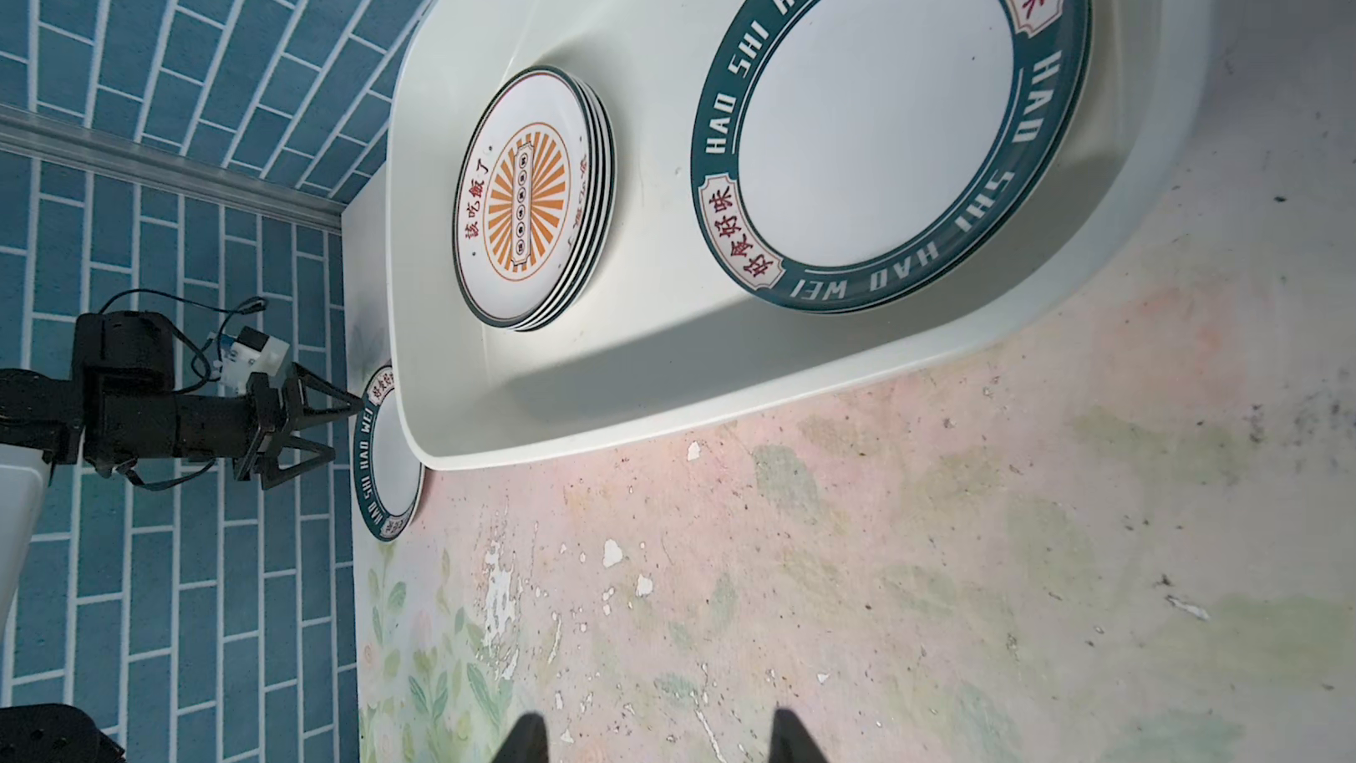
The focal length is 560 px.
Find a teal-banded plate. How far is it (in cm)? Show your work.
Pixel: (903, 54)
Opposite edges: (698, 102), (1075, 102)
Size in pixels = 1075 - 698 = 377 px
Real size ≈ 17.7 cm
Distance from the camera = focal length × real size / size in pixels = 560 × 17.7 / 377 = 26.3 cm
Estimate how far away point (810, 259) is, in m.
0.285
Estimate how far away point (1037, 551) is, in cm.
23.2
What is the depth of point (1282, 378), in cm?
18.8
